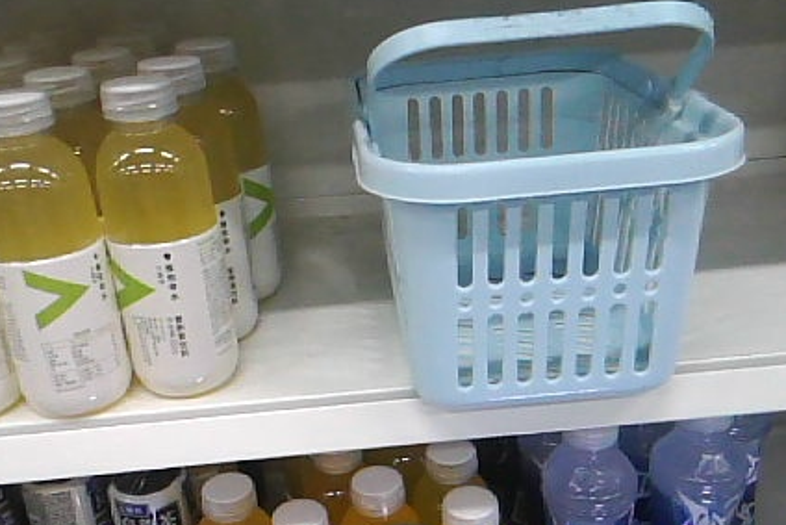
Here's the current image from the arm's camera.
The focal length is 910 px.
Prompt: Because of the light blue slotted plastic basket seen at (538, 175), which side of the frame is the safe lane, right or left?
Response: left

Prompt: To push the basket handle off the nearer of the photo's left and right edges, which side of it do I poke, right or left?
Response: left

